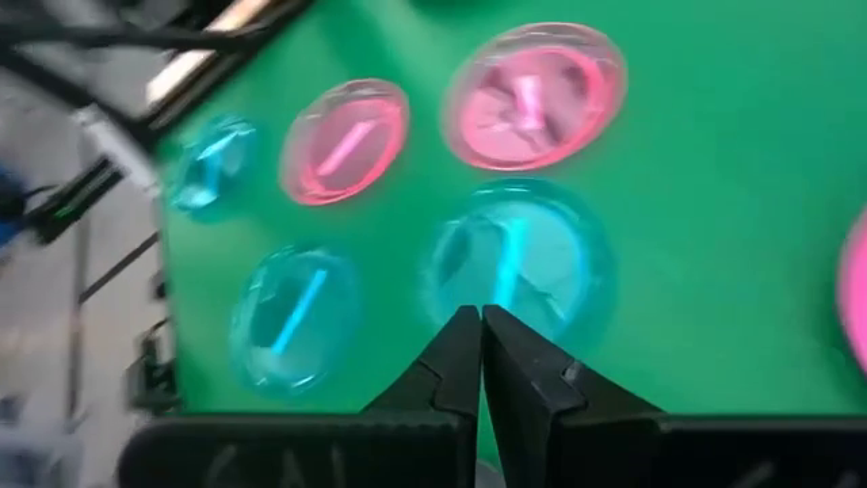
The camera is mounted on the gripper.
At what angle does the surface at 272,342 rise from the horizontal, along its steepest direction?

Approximately 2°

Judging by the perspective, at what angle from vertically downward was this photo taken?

Approximately 35°

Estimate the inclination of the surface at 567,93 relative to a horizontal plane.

Approximately 3°

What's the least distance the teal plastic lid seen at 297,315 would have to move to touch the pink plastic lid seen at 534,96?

Approximately 14.8 centimetres

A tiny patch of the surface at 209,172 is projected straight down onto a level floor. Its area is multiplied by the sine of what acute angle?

Approximately 87°

